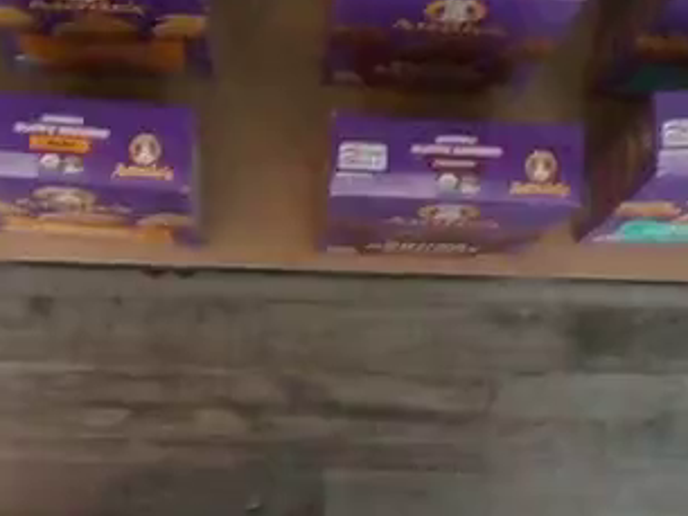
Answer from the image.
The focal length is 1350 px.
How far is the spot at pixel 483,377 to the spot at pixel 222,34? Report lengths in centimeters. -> 31cm
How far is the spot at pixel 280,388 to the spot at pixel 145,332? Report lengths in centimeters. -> 11cm
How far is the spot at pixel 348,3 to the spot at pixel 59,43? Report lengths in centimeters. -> 21cm
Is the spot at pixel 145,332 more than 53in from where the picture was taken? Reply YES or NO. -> NO
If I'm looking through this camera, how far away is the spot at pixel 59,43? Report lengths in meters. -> 0.88m
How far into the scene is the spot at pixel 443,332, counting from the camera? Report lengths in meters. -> 1.01m
